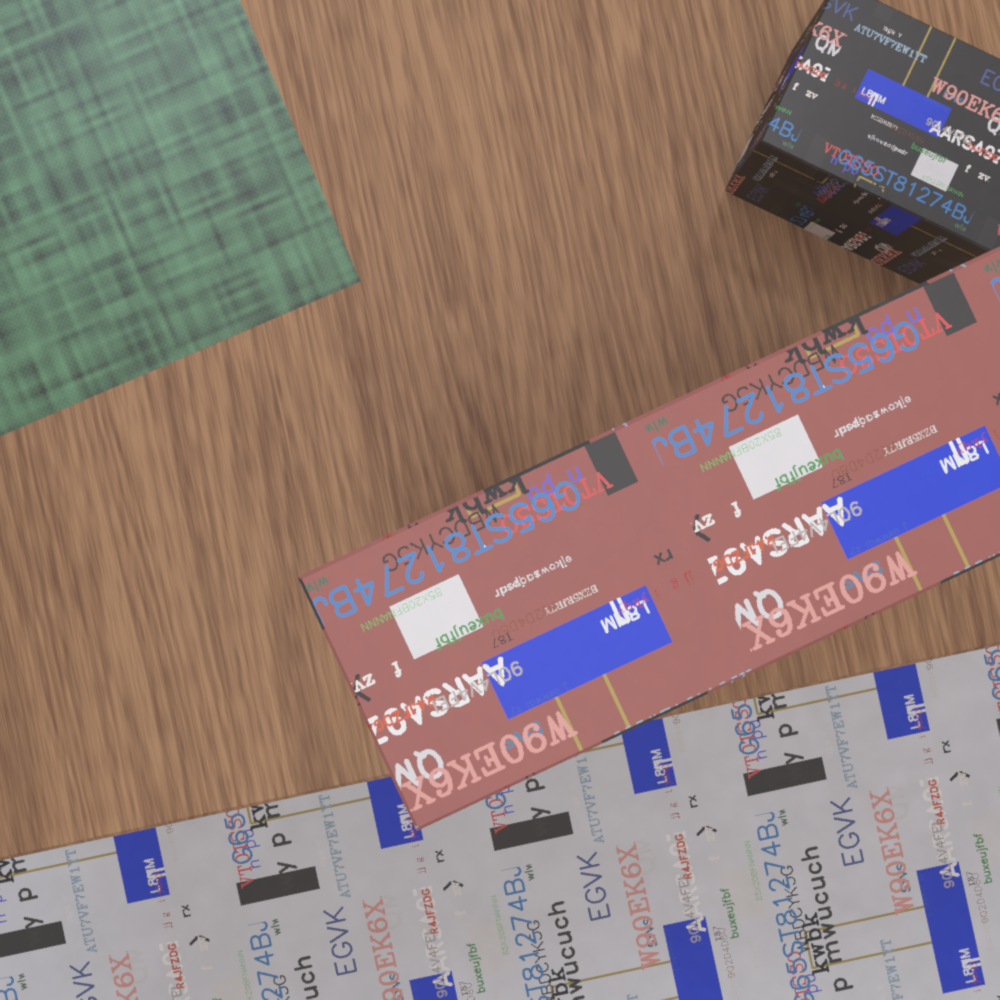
Distance (point x=345, y=398, the box at pixel x=677, y=548): 288 mm
nearer of point x=879, y=621 and point x=479, y=637: Point x=479, y=637
depth at the box at pixel x=677, y=548: 211 mm
point x=345, y=398 depth: 472 mm
